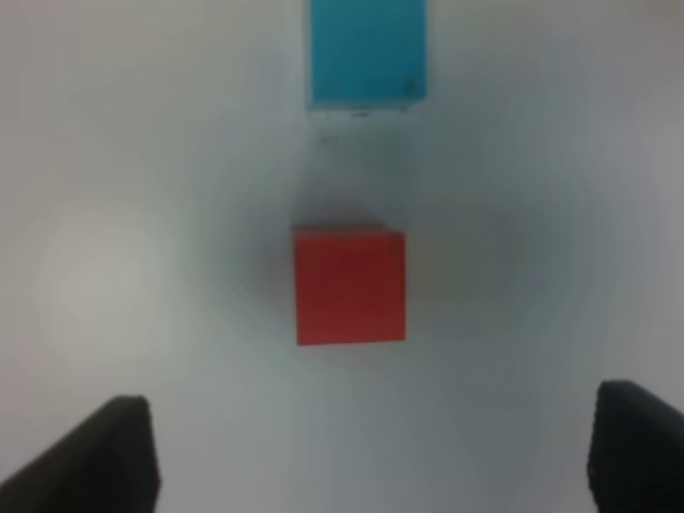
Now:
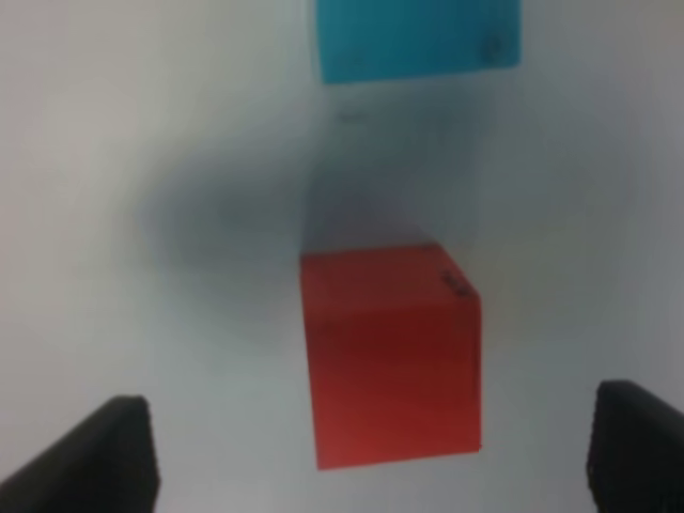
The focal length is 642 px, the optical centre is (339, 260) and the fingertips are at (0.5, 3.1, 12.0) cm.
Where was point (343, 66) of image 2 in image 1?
[325, 93]
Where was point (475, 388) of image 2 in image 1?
[400, 293]
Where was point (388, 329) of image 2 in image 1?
[347, 251]
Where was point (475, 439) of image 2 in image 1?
[401, 331]
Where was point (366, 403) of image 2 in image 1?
[331, 299]
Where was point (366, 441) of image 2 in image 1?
[330, 327]
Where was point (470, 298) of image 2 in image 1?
[398, 236]
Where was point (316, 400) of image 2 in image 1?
[299, 297]
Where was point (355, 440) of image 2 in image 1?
[323, 326]
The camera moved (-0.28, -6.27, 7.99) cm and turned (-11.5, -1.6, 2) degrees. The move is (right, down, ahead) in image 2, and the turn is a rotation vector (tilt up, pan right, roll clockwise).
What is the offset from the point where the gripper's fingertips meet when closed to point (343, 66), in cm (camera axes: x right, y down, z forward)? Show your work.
Match in image 1: (325, 93)
Lens distortion: small
Without the rotation = (325, 93) rotated by (11.5, 1.6, -2) degrees = (334, -54)
Disparity in y = -54 - 66 = -120 px
Pixels from centre = -54 - 260 = -314 px
Depth = (focal length * move down - pixels from centre * move ahead) / disparity = (642 * (-6.27) - (-314) * 7.99) / (-120) = (-4025.34 - (-2508.86)) / (-120) = -1516.48 / (-120) = 12.6 cm
Right of the camera = (x - centre x) * depth / focal length = (343 - 339) * 12.6 / 642 = 0.1 cm
Down from the camera = (y - centre y) * depth / focal length = (66 - 260) * 12.6 / 642 = -3.8 cm
From the fingertips = (right, down, depth) - fingertips = (0.1, -3.8, 12.6) - (0.5, 3.1, 12.0) = (-0.4, -6.9, 0.6) cm
Would the fingertips close on that exact spot? no
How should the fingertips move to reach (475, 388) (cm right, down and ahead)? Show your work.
Match in image 1: (400, 293)
Lens distortion: small
Without the rotation = (400, 293) rotated by (11.5, 1.6, -2) degrees = (418, 161)
Disparity in y = 161 - 388 = -227 px
Pixels from centre = 161 - 260 = -99 px
Depth = (focal length * move down - pixels from centre * move ahead) / disparity = (642 * (-6.27) - (-99) * 7.99) / (-227) = (-4025.34 - (-791.01)) / (-227) = -3234.33 / (-227) = 14.2 cm
Right of the camera = (x - centre x) * depth / focal length = (475 - 339) * 14.2 / 642 = 3.0 cm
Down from the camera = (y - centre y) * depth / focal length = (388 - 260) * 14.2 / 642 = 2.8 cm
From the fingertips = (right, down, depth) - fingertips = (3.0, 2.8, 14.2) - (0.5, 3.1, 12.0) = (2.5, -0.3, 2.2) cm
Would the fingertips close on that exact spot? no
